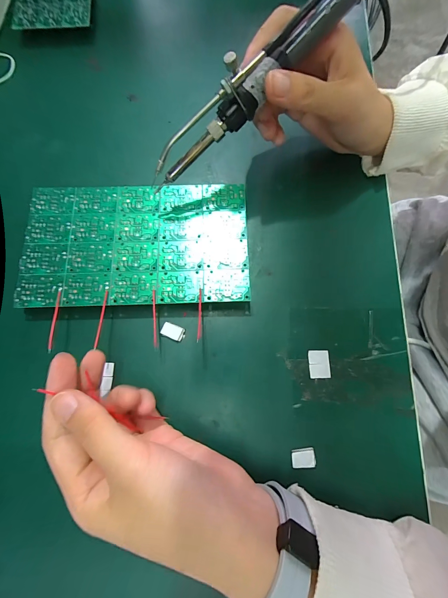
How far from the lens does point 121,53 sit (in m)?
0.30

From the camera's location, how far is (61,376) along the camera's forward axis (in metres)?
0.15

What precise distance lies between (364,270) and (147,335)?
0.599ft

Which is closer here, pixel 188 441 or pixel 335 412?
pixel 188 441

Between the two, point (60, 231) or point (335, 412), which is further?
point (60, 231)

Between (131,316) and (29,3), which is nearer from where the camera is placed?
(131,316)

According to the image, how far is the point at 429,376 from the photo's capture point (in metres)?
0.31

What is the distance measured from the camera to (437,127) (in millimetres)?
223

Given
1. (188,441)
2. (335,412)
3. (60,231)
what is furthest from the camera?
(60,231)

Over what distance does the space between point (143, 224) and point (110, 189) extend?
0.04 meters

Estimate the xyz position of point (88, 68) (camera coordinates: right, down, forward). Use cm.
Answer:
(-14.1, -23.9, 29.1)

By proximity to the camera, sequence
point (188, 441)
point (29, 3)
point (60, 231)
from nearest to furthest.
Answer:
point (188, 441) < point (60, 231) < point (29, 3)

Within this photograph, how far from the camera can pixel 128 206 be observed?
0.23 m

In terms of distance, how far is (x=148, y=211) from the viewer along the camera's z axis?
0.23m

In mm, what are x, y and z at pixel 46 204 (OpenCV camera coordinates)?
(-145, -77, 229)

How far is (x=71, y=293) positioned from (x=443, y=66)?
0.34 meters

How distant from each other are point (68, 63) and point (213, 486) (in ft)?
1.30

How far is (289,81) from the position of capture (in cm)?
17.4

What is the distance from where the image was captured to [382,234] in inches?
9.40

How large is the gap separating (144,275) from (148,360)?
2.53 inches

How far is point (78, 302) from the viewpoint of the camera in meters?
0.21

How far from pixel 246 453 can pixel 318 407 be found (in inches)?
2.38

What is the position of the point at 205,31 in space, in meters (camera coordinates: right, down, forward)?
(-0.021, -0.298, 0.311)
